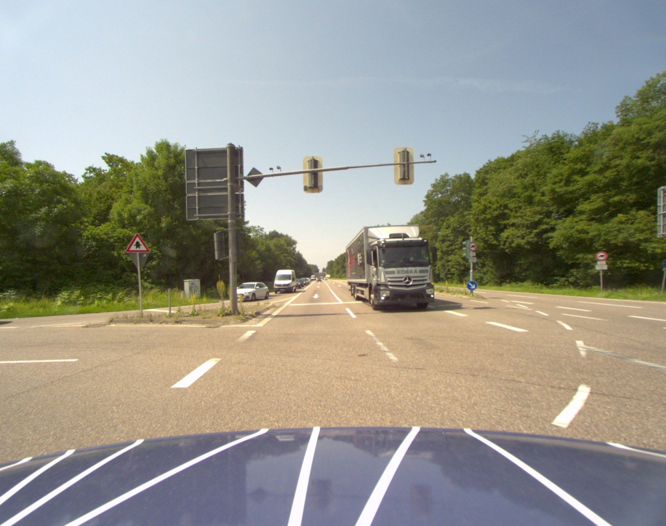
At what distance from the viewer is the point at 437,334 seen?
8.00 m

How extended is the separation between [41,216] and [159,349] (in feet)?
56.3

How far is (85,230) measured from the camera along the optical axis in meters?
20.1

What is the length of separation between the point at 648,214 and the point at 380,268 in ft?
83.1

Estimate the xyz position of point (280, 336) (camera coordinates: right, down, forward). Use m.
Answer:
(-1.52, 2.14, 8.28)

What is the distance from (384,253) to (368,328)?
19.1 ft

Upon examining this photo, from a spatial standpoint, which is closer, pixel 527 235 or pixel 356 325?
pixel 356 325

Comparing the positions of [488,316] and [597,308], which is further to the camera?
[597,308]

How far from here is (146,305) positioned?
17.8 meters

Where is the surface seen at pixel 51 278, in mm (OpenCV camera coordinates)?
(-18014, 1036, 17782)

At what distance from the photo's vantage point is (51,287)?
57.6 feet

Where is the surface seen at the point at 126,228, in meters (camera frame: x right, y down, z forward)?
(-18.82, -3.05, 25.86)

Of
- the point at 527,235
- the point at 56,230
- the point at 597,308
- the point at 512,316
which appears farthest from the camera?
the point at 527,235

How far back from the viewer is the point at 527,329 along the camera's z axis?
8.31 meters

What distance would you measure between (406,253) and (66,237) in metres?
21.7

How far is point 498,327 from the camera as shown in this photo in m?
8.69

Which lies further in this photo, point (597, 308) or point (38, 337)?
point (597, 308)

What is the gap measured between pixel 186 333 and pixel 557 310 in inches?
564

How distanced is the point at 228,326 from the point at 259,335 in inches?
78.9

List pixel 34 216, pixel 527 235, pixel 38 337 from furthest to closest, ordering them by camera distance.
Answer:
pixel 527 235 > pixel 34 216 > pixel 38 337

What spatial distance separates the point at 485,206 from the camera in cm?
3891

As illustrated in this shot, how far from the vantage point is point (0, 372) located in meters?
5.13

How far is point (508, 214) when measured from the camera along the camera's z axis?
135 feet
